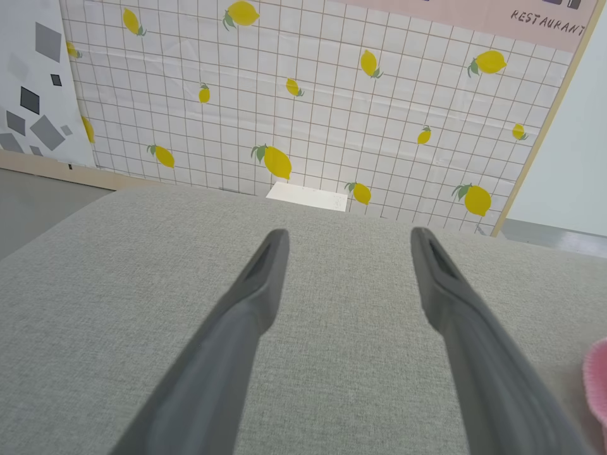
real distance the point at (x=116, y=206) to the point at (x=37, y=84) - 0.807 m
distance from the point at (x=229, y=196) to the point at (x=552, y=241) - 1.188 m
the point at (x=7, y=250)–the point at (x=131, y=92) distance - 0.489 m
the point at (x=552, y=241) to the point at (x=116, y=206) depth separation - 0.658 m
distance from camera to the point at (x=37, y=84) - 0.875 m
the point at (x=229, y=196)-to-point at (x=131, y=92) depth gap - 0.445 m
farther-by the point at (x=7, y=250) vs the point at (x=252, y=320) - 0.704 m
